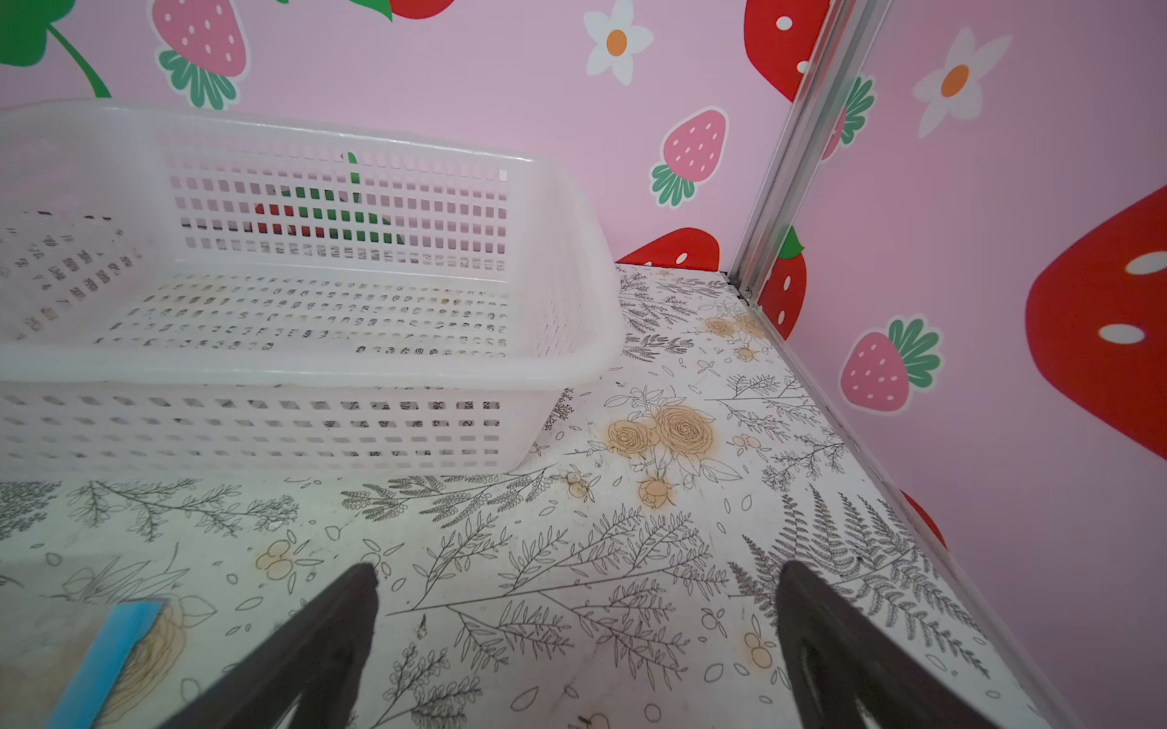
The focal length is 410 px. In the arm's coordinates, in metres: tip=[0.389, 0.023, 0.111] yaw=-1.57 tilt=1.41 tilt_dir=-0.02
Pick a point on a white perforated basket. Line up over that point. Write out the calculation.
White perforated basket: at (277, 294)
Going straight down, the gripper lands: below the image
Gap right in the image ~ -0.221 m
Gap up in the image ~ 0.237 m
Image right, in the arm's axes = (cos(yaw), sin(yaw)) = (cos(-1.57), sin(-1.57)) = (0.001, -1.000)
Image up, in the arm's axes = (-sin(yaw), cos(yaw)) = (1.000, 0.001)
Move = gap right * image right + gap up * image up = -0.221 * (0.001, -1.000) + 0.237 * (1.000, 0.001) = (0.237, 0.221) m
New position = tip + move = (0.389, 0.023) + (0.237, 0.221) = (0.626, 0.244) m
Length of the move = sqrt(0.237**2 + 0.221**2) = 0.324 m
Already lined up (within 0.02 m)? 0.324 >= 0.02, so no
